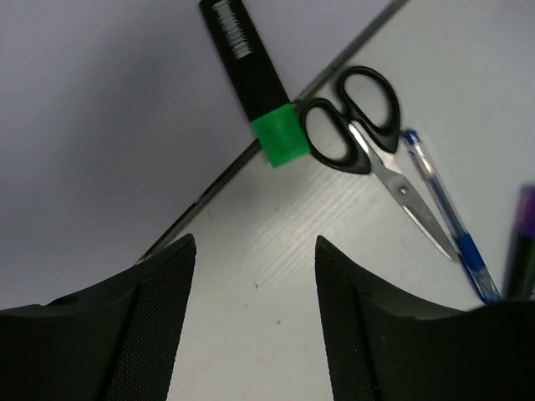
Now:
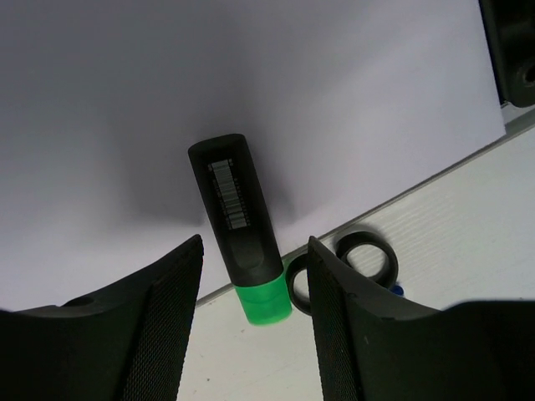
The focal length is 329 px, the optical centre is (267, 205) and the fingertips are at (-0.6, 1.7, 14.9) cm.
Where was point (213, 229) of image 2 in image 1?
[223, 61]
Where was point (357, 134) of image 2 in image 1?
out of view
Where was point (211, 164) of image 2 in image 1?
[214, 4]
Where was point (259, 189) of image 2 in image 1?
[256, 34]
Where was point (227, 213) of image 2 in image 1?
[232, 44]
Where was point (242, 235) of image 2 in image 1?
[247, 61]
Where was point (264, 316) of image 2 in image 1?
[283, 151]
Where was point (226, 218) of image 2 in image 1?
[232, 49]
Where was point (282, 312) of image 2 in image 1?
[300, 146]
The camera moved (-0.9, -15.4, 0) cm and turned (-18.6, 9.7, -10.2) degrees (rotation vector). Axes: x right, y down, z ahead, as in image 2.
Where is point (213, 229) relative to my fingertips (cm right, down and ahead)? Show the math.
Same point in image 1: (223, 61)
Lens distortion: small
Without the rotation = (223, 61) rotated by (18.6, -9.7, 10.2) degrees = (191, -116)
Shift in y = -116 − 229 = -345 px
Pixels from centre = -116 − 205 = -321 px
Depth = (focal length × move down − pixels from centre × move ahead) / shift = (329 × (-15.4) − (-321) × 0) / (-345) = (-5066.6 − 0) / (-345) = -5066.6 / (-345) = 14.7 cm
Right of the camera = (x − centre x) × depth / focal length = (213 − 267) × 14.7 / 329 = -2.4 cm
Down from the camera = (y − centre y) × depth / focal length = (229 − 205) × 14.7 / 329 = 1.1 cm
Offset = (right, down, depth) − fingertips = (-2.4, 1.1, 14.7) − (-0.6, 1.7, 14.9) = (-1.8, -0.6, -0.2) cm
Between the fingers? yes
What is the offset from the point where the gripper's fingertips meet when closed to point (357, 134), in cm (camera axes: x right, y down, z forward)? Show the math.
Same point in image 1: out of view, so can't triangulate
Depth ≈ 14.2 cm
Right of the camera = (x − centre x) × depth / focal length = (357 − 267) × 14.2 / 329 = 3.9 cm
Down from the camera = (y − centre y) × depth / focal length = (134 − 205) × 14.2 / 329 = -3.1 cm
Offset = (right, down, depth) − fingertips = (3.9, -3.1, 14.2) − (-0.6, 1.7, 14.9) = (4.5, -4.8, -0.7) cm
Between the fingers? no
